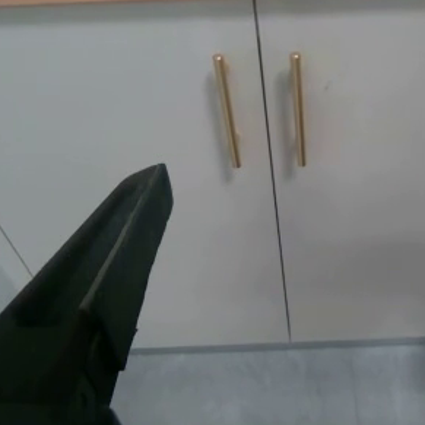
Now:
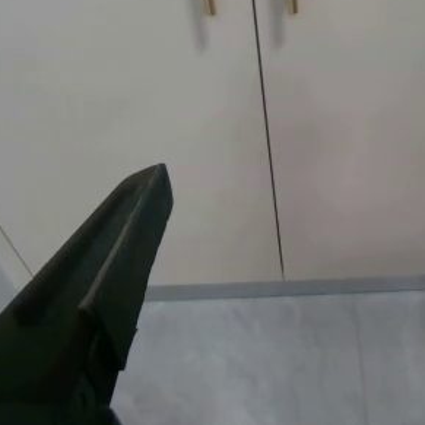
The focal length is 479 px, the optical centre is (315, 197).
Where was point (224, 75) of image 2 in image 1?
[244, 200]
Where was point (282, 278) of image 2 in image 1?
[288, 339]
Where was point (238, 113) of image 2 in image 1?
[255, 225]
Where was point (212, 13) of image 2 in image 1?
[238, 165]
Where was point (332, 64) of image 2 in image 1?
[332, 192]
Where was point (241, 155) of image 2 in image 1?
[257, 254]
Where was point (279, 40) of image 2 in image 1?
[290, 177]
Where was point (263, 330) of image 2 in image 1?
[272, 382]
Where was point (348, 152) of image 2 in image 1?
[346, 250]
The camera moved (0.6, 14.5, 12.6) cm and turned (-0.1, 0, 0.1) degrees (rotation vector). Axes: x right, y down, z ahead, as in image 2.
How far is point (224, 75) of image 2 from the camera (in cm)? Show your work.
In image 1: (244, 200)
Lens distortion: small
With the camera's turn undone = (244, 200) rotated by (0.1, 0, -0.1) degrees = (244, 199)
Shift in y = 199 - 75 = 124 px
Pixels from centre = 199 - 197 = 2 px
Depth = (focal length * move down - pixels from centre * move ahead) / shift = (479 * 14.5 - 2 * 12.6) / 124 = (6945.5 - 25.2) / 124 = 6920.3 / 124 = 55.8 cm
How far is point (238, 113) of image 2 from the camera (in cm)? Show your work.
In image 1: (255, 225)
Lens distortion: small
With the camera's turn undone = (255, 225) rotated by (0.1, 0, -0.1) degrees = (255, 224)
Shift in y = 224 - 113 = 111 px
Pixels from centre = 224 - 197 = 27 px
Depth = (focal length * move down - pixels from centre * move ahead) / shift = (479 * 14.5 - 27 * 12.6) / 111 = (6945.5 - 340.2) / 111 = 6605.3 / 111 = 59.5 cm
